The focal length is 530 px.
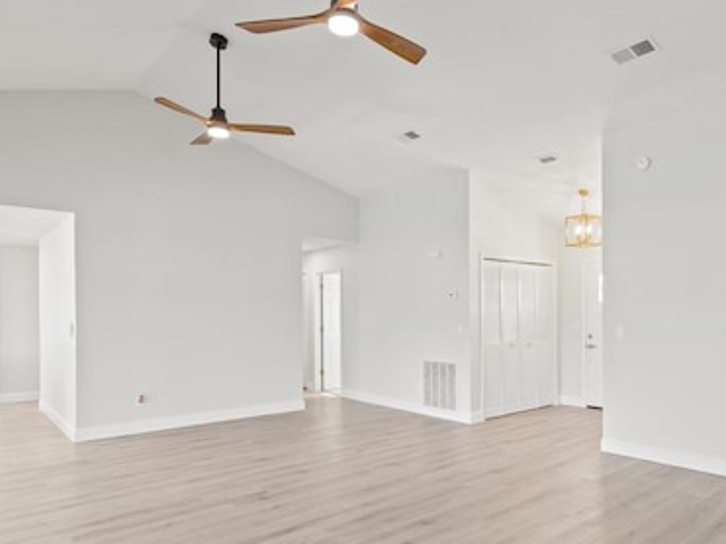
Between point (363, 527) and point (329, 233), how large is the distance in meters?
5.39

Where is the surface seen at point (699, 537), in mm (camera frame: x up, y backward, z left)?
(-1684, -2975, -2137)

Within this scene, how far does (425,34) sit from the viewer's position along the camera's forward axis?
4331 mm

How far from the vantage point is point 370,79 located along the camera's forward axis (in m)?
5.22

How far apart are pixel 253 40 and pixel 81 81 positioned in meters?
2.26

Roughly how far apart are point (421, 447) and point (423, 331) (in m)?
2.13

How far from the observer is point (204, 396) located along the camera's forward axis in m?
7.06

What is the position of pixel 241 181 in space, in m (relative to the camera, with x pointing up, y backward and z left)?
(1.19, -7.55, 1.56)

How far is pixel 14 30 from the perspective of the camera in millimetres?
4702

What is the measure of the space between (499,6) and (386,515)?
3.68 meters

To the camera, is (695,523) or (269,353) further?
(269,353)

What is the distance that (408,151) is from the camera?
6.67m

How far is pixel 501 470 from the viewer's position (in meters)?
4.53

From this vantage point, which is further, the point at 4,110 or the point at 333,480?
the point at 4,110

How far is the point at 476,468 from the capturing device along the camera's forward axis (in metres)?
4.62

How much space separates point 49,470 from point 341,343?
4618 millimetres

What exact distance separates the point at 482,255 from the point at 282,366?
3.24 metres

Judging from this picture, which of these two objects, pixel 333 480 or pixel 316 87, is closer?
pixel 333 480

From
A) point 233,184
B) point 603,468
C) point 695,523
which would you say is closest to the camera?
point 695,523

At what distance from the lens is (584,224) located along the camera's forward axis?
6321mm

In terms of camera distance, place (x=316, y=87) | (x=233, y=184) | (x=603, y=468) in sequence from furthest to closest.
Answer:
(x=233, y=184)
(x=316, y=87)
(x=603, y=468)

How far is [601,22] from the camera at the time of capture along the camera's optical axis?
12.0 feet

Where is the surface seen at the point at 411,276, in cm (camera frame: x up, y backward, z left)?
(-9, -757, -75)
